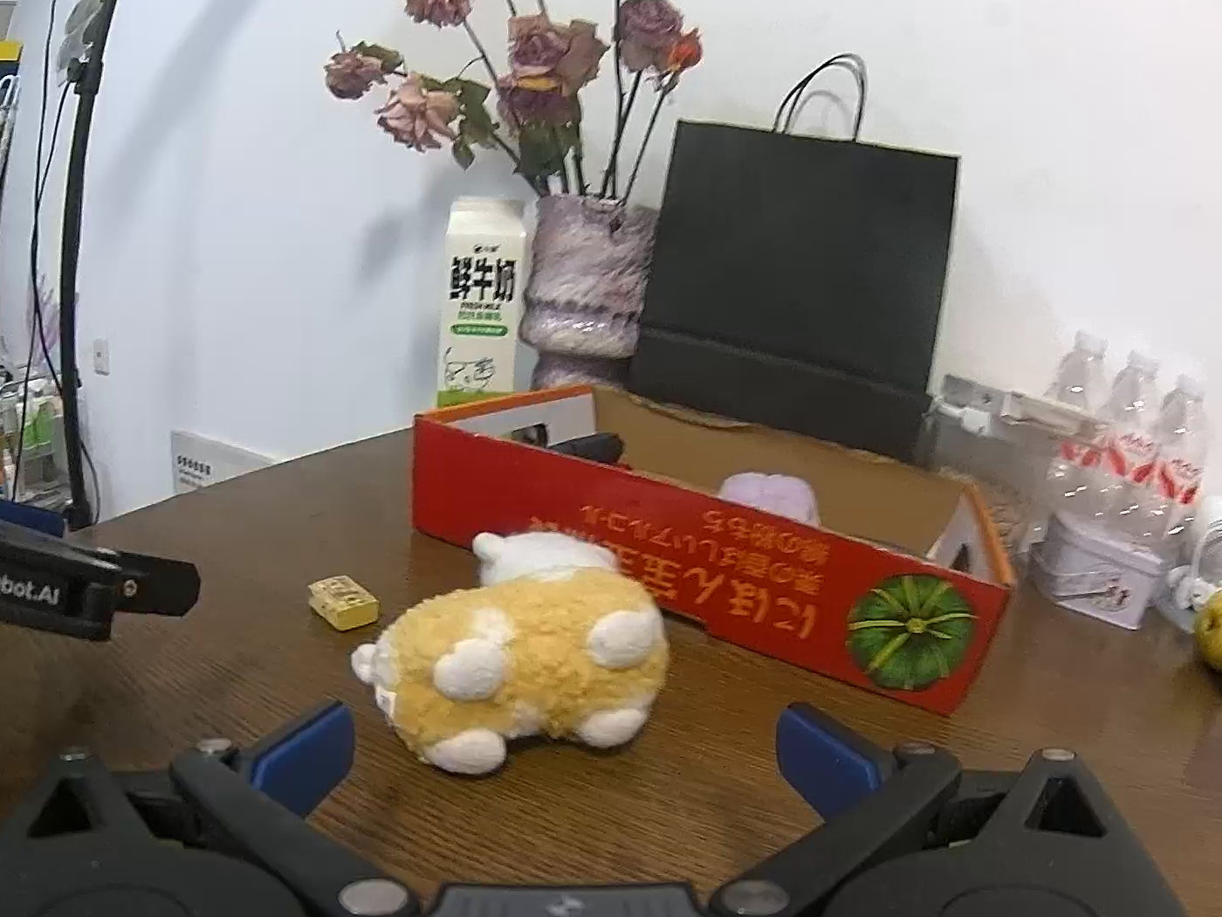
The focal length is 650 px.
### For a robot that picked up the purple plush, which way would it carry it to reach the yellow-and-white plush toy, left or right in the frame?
Left

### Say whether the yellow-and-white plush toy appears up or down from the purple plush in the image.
Down

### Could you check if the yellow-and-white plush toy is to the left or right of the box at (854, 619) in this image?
Left

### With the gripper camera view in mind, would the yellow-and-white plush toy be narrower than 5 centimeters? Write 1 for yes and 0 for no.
0

